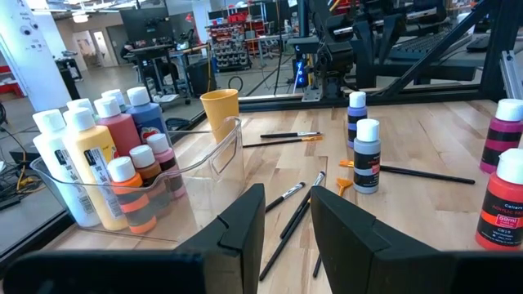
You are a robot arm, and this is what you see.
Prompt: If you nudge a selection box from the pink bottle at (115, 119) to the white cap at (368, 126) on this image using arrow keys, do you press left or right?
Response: Right.

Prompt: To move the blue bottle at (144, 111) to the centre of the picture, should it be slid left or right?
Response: Right.

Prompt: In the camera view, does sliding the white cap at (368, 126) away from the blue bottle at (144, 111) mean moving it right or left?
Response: Right.

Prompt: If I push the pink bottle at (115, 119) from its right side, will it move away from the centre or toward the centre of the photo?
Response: Away from the centre.

